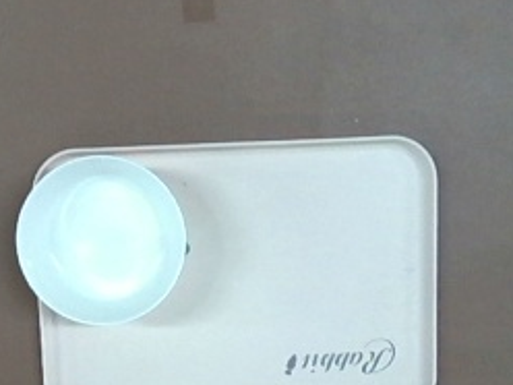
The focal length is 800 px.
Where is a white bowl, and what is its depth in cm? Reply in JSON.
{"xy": [104, 241], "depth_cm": 59.6}
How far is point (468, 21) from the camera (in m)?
0.60
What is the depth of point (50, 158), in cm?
60.9
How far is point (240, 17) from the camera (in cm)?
59.6
